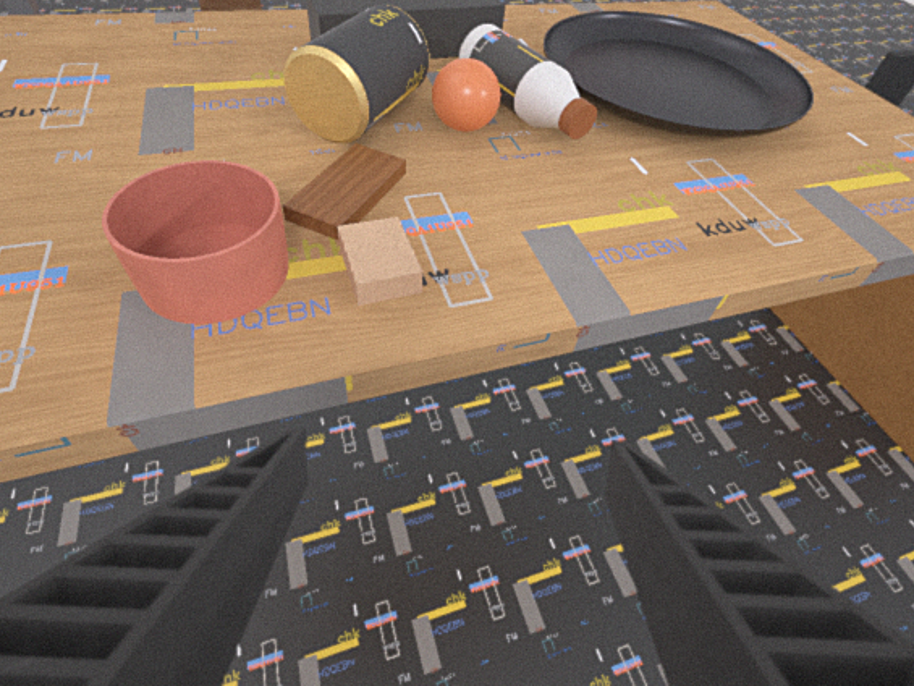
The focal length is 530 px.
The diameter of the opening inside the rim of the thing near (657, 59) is 265 mm.
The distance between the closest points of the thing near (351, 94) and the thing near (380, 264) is 103 mm.
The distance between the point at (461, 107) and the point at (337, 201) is 136 mm.
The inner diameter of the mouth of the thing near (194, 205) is 82 mm.
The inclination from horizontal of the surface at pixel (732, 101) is 0 degrees.
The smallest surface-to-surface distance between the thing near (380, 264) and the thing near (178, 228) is 31 mm.
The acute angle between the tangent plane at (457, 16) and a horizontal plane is 89 degrees.
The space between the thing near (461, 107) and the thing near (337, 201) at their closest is 62 mm.
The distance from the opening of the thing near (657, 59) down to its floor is 22 mm.
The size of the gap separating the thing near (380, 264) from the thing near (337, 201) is 6 mm.
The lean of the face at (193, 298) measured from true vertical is 2 degrees.
